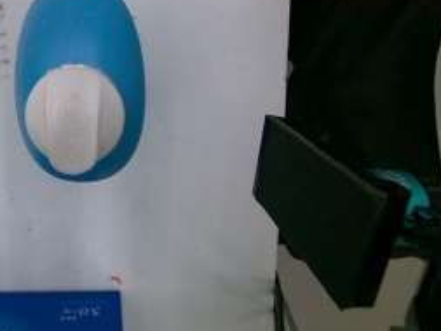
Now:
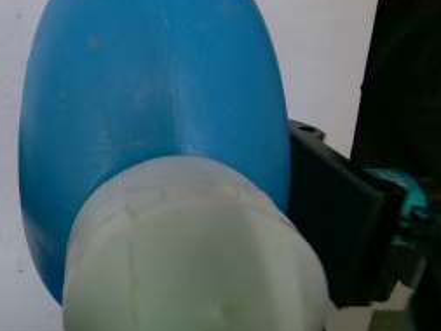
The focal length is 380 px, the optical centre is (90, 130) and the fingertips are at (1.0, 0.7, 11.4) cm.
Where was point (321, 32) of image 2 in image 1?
[249, 37]
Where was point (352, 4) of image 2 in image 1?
[270, 16]
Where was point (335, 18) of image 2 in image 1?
[258, 27]
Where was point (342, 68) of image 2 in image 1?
[269, 64]
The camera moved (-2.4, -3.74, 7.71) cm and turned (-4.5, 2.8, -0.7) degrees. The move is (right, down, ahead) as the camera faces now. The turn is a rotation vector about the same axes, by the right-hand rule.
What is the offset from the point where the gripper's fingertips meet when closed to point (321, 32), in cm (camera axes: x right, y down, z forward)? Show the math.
Same point in image 1: (249, 37)
Lens distortion: small
With the camera's turn undone = (249, 37) rotated by (4.5, -2.8, 0.7) degrees = (232, 9)
Parallax in x = 232 - 321 = -89 px
Pixels from centre = 232 - 90 = 142 px
Depth = (focal length * move right - pixels from centre * move ahead) / parallax = (380 * (-2.4) - 142 * 7.71) / (-89) = (-912 - 1094.82) / (-89) = -2006.82 / (-89) = 22.5 cm
Right of the camera ≈ 13.8 cm
Down from the camera ≈ -5.9 cm
From the fingertips = (right, down, depth) - fingertips = (13.8, -5.9, 22.5) - (1.0, 0.7, 11.4) = (12.8, -6.6, 11.1) cm
Between the fingers? no
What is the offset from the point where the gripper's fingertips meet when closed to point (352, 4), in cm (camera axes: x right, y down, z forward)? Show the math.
Same point in image 1: (270, 16)
Lens distortion: small
With the camera's turn undone = (270, 16) rotated by (4.5, -2.8, 0.7) degrees = (254, -12)
Parallax in x = 254 - 352 = -98 px
Pixels from centre = 254 - 90 = 164 px
Depth = (focal length * move right - pixels from centre * move ahead) / parallax = (380 * (-2.4) - 164 * 7.71) / (-98) = (-912 - 1264.44) / (-98) = -2176.44 / (-98) = 22.2 cm
Right of the camera ≈ 15.5 cm
Down from the camera ≈ -7.5 cm
From the fingertips = (right, down, depth) - fingertips = (15.5, -7.5, 22.2) - (1.0, 0.7, 11.4) = (14.5, -8.2, 10.8) cm
Between the fingers? no
